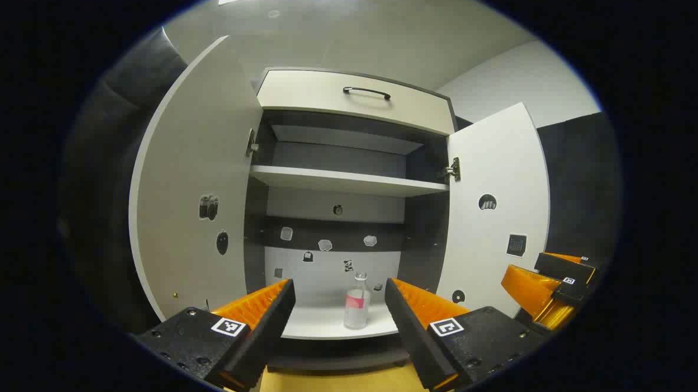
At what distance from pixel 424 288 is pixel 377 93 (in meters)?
0.598

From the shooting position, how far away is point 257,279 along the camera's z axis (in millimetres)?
441

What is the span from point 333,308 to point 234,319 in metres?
0.532

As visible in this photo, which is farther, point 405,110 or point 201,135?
point 405,110

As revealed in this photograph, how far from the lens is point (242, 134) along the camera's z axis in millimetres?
265

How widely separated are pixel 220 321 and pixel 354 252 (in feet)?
1.892

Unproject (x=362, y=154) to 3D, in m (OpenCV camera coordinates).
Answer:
(0.049, -0.166, 0.657)

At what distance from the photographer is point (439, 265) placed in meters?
0.416

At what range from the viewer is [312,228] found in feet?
1.959

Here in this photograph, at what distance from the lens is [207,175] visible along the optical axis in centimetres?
17.7

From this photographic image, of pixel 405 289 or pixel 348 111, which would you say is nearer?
pixel 405 289

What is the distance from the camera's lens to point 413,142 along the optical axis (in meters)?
0.538

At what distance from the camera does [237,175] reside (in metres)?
0.274

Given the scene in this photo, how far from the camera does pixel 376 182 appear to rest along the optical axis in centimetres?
42.0

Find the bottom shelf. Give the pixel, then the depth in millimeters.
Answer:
[321, 326], 377 millimeters

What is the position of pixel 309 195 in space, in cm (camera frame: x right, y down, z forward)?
(-12.8, -0.1, 60.9)

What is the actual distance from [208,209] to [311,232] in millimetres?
430

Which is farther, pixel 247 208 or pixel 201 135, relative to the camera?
pixel 247 208
